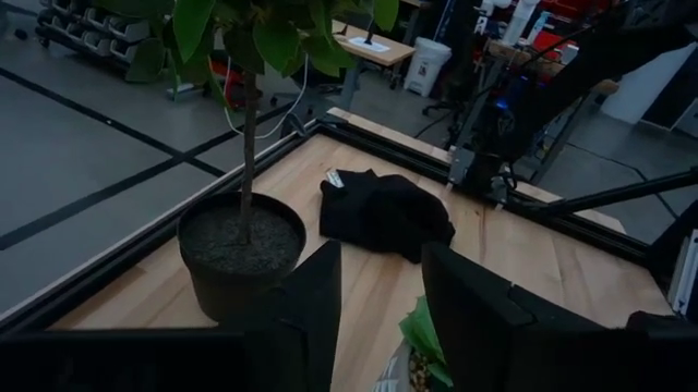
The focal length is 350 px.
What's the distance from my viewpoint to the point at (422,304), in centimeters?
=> 24.9 cm
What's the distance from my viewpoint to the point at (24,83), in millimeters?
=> 2373 mm
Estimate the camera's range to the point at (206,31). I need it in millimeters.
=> 177 mm
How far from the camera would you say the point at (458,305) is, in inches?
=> 3.1 in
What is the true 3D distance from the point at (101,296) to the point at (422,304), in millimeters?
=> 314 mm
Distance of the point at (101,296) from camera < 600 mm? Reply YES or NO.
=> YES
